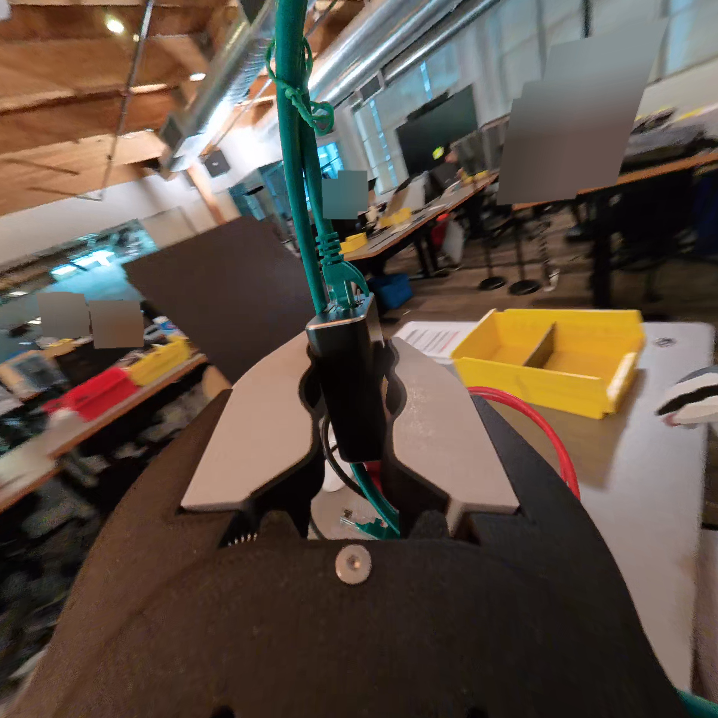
From the camera, how far is the black switch at (346, 388)?

Somewhere near 0.4 ft.

Let me know how far beyond the surface at (410, 682) the surface at (205, 11) sits along the viewing direction.

The surface at (205, 11) is 11.0 ft farther back.

Can you tell if the surface at (196, 71) is closer to the camera than the surface at (116, 52)?

no

Find out if the surface at (351, 383) is farther than 0.2 ft from the camera

yes

Please determine how far apart the surface at (410, 682) and the surface at (196, 71) are.

The distance is about 18.2 ft.

In this image, which is closer: the surface at (182, 153) or the surface at (138, 72)?

The surface at (138, 72) is closer.

